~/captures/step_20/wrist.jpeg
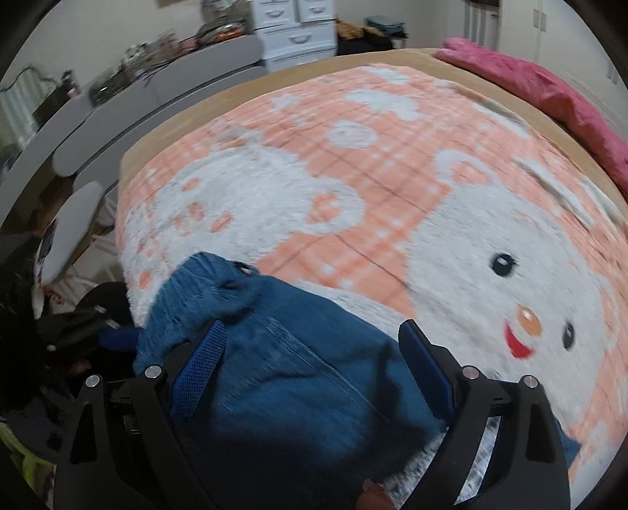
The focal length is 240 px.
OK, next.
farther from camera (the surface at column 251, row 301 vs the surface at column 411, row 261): The surface at column 411, row 261.
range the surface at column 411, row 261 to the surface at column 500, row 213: 13.5 centimetres.
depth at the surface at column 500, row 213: 20.0 centimetres.
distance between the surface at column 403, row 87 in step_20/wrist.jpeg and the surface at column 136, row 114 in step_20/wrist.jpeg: 110.3 centimetres.
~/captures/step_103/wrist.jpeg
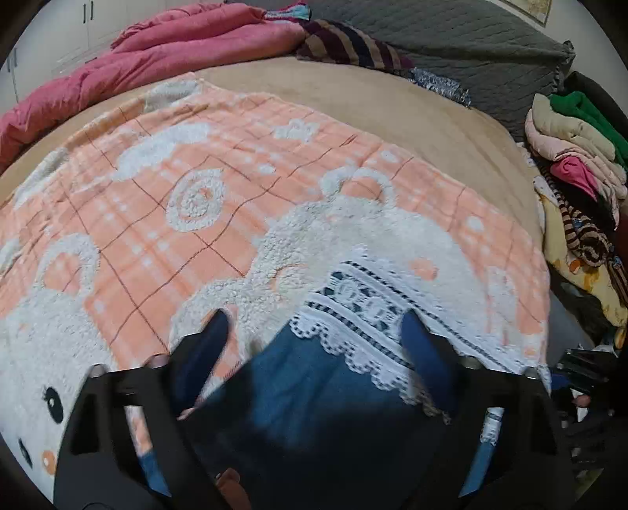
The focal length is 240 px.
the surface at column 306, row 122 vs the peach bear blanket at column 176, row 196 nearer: The peach bear blanket at column 176, row 196.
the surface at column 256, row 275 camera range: 16.4 centimetres.
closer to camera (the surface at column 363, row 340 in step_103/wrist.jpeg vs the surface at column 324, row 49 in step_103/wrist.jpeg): The surface at column 363, row 340 in step_103/wrist.jpeg.
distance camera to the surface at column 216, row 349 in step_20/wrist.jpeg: 10.3 centimetres.
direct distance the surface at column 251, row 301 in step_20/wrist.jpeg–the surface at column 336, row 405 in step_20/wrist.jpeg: 7.5 centimetres.
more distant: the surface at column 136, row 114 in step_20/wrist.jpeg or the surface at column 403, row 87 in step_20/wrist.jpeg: The surface at column 136, row 114 in step_20/wrist.jpeg.
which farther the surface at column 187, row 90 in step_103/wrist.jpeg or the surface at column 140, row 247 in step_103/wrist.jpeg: The surface at column 187, row 90 in step_103/wrist.jpeg.
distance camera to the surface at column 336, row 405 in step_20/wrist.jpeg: 11.7 centimetres.
